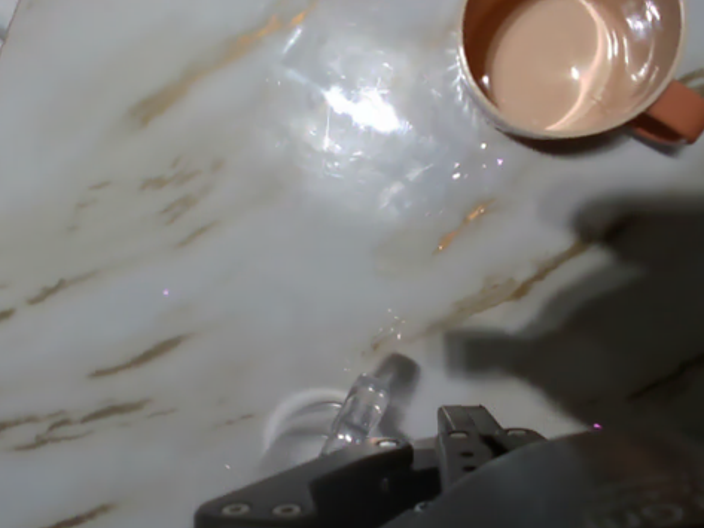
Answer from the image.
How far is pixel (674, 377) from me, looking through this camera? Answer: Estimated at 0.368 meters.
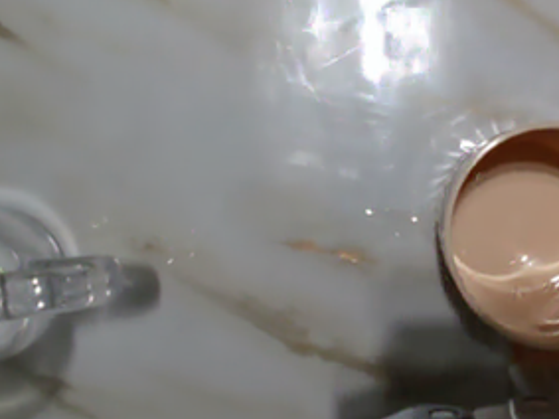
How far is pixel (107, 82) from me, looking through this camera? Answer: Estimated at 0.442 meters.
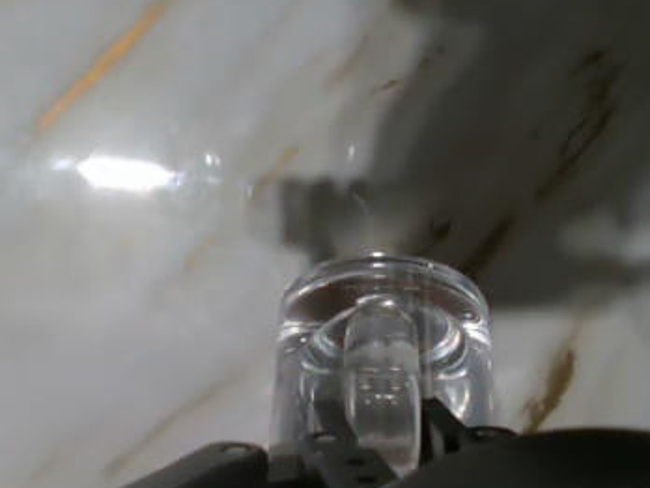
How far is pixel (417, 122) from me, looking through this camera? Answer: Estimated at 0.411 meters.
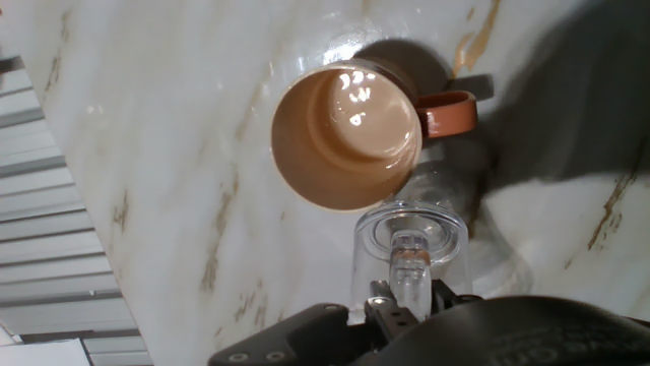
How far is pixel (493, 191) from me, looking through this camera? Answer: Estimated at 0.340 meters.
